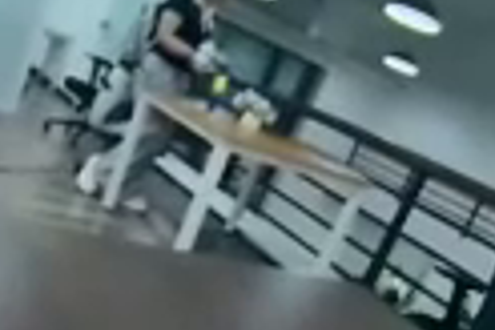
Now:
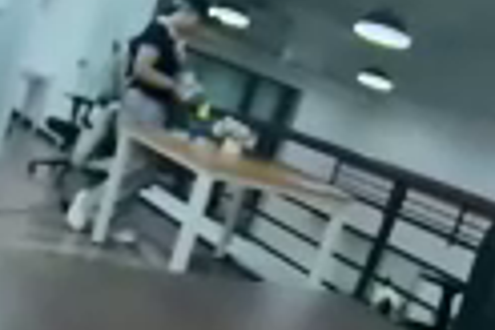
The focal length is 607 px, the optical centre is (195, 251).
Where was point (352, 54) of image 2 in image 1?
[380, 36]
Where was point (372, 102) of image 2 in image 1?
[396, 86]
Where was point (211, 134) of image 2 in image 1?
[230, 106]
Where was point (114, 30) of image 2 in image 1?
out of view
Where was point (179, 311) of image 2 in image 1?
[183, 293]
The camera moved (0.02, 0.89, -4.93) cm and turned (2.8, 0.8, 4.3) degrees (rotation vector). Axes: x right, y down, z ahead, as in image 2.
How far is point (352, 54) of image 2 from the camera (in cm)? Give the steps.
Same point in image 1: (380, 36)
Lens distortion: too large to triangulate
Depth ≈ 559.1 cm
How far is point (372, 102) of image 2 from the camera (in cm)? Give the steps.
Same point in image 1: (396, 86)
Lens distortion: too large to triangulate
Depth ≈ 549.4 cm
